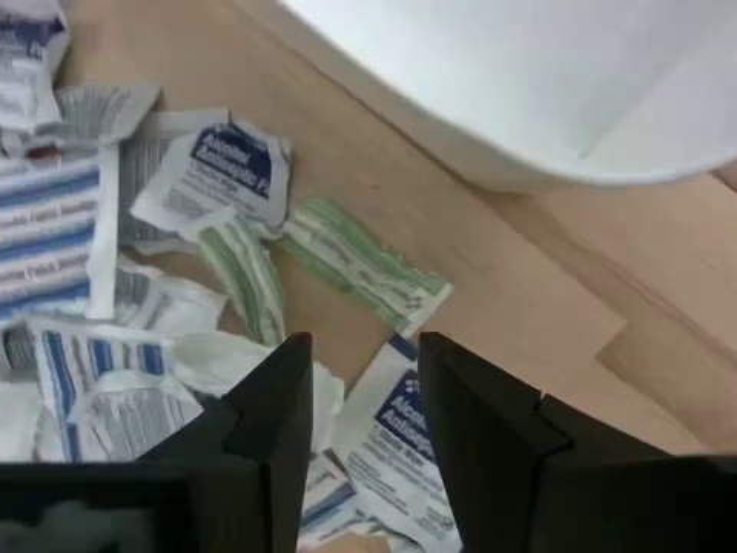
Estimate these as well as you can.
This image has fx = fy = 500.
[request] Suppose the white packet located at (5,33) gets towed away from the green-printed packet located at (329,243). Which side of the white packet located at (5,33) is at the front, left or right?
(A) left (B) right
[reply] A
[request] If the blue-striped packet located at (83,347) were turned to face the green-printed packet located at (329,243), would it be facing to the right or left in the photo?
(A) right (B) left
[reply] A
